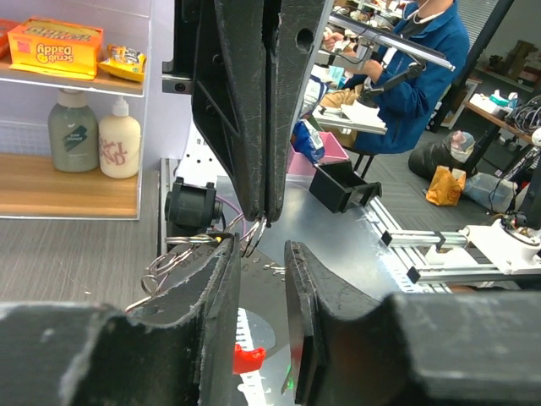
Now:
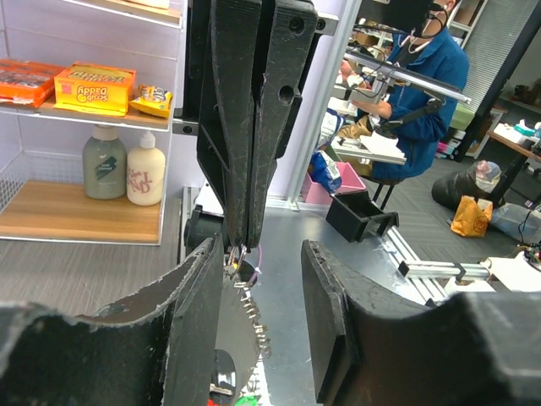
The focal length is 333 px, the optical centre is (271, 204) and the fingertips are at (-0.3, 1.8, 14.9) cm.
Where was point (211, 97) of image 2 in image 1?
[209, 47]
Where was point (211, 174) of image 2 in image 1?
[212, 139]
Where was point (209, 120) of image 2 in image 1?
[207, 75]
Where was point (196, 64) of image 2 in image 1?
[191, 4]
